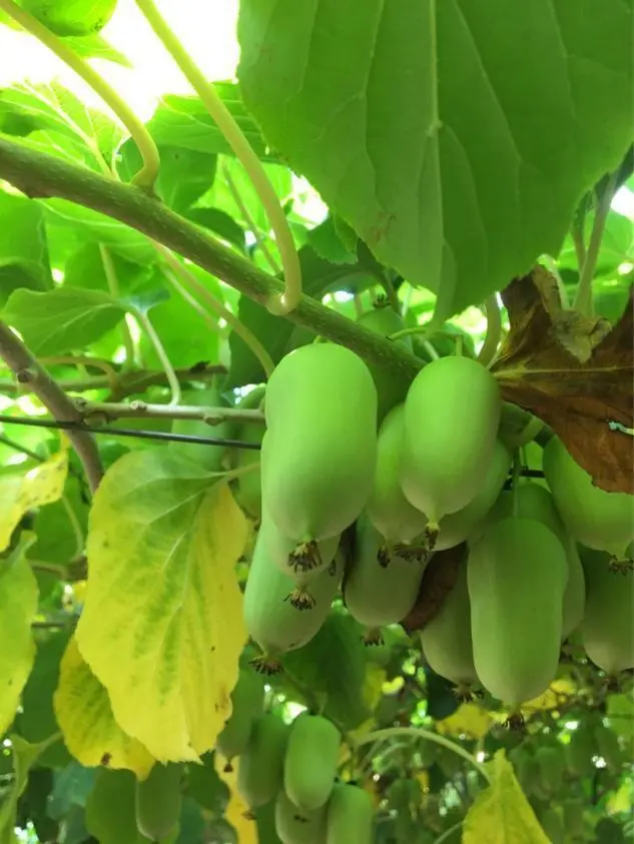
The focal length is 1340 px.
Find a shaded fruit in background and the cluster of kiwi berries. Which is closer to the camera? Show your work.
Shaded fruit in background: pixel (276, 607), depth ≈ 31.9 cm
Cluster of kiwi berries: pixel (419, 506), depth ≈ 28.5 cm
Compare the depths: 28.5 < 31.9
Closer: cluster of kiwi berries
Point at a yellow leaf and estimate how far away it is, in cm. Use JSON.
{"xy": [164, 601], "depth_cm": 36.9}
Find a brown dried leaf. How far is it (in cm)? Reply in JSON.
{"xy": [572, 377], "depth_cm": 30.0}
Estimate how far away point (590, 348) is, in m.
0.294
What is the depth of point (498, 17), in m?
0.250
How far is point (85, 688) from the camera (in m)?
0.441
